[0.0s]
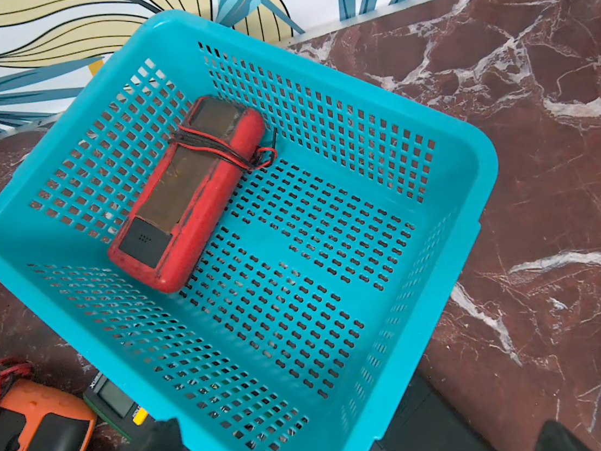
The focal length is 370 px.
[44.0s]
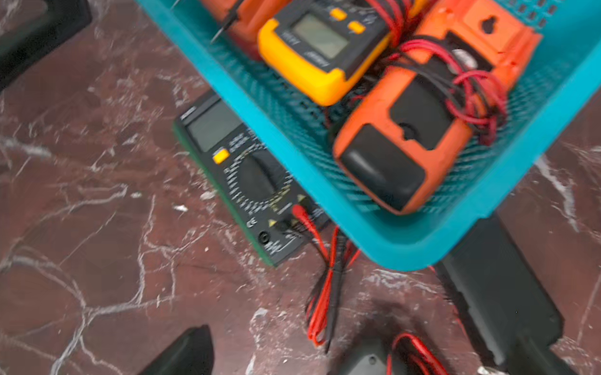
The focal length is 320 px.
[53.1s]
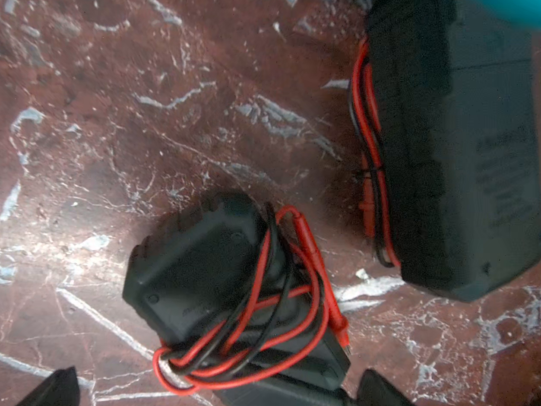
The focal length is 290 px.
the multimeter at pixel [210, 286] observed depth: 0.12 meters
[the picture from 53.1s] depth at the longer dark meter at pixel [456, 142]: 0.12 meters
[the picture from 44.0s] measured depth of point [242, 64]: 0.33 meters
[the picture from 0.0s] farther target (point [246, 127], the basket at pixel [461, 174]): point [246, 127]
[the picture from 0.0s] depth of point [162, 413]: 0.24 meters
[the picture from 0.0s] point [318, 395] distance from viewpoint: 0.32 meters
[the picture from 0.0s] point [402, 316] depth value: 0.25 meters
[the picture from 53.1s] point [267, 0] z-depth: 0.14 meters
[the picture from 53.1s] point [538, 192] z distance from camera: 0.15 meters
